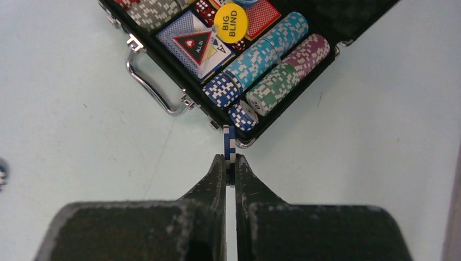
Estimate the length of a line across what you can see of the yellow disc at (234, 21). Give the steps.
Real size ~ 4.5 cm
Edge pixels: (216, 27), (247, 18)
Size in pixels = sqrt((247 - 216)**2 + (27 - 18)**2) = 32 px
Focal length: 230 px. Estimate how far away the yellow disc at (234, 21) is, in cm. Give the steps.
Depth = focal length * real size / size in pixels = 230 * 4.5 / 32 = 32.3 cm
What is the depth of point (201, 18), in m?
0.329
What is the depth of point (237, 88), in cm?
30.6
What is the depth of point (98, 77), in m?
0.322
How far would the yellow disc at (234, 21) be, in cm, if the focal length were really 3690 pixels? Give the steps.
Depth = focal length * real size / size in pixels = 3690 * 4.5 / 32 = 518.9 cm
